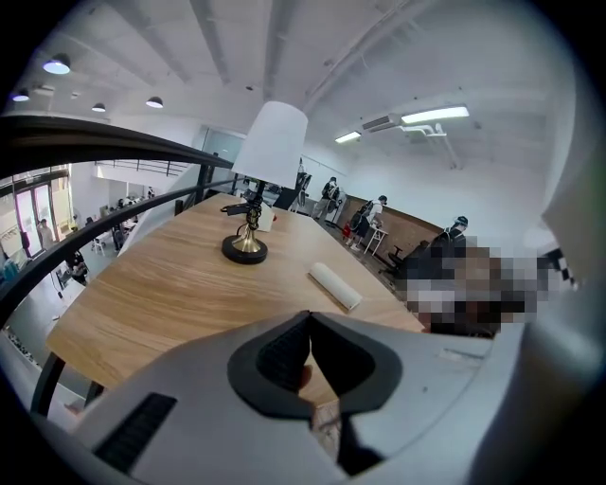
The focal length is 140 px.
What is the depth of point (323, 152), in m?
4.791
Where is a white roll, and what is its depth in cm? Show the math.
Position in the image: (334, 285)
Opposite edges: (311, 266), (356, 305)
Span in the image = sqrt((356 - 311)^2 + (305 - 266)^2) = 60 px
Actual span ≈ 16.6 cm
Depth = focal length * actual span / span in the image = 140 * 16.6 / 60 = 38.7 cm
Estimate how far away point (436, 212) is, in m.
2.412
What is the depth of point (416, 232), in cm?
283.6
